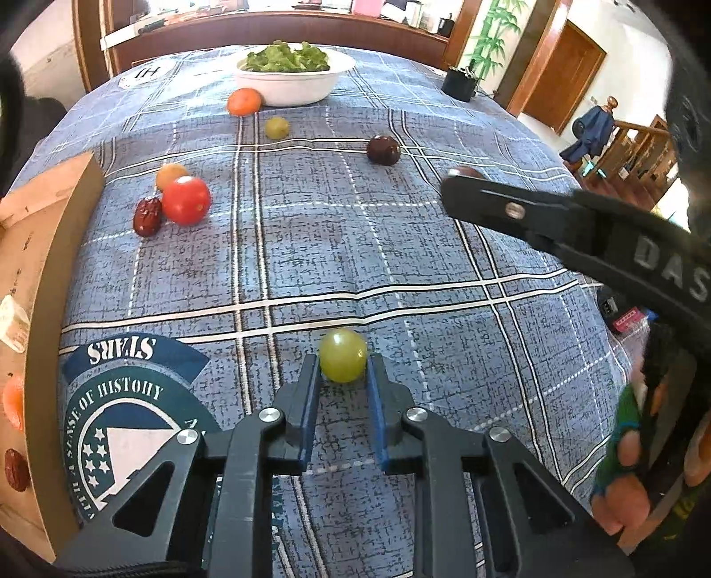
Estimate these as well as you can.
With x increasing rightward in the image, would sorting the list [the red tomato @ (186, 197), the green grape @ (341, 350)] by descending x leave it unchanged? no
A hand reaching in from which edge of the photo is more likely to knock the red tomato @ (186, 197), left or right? left
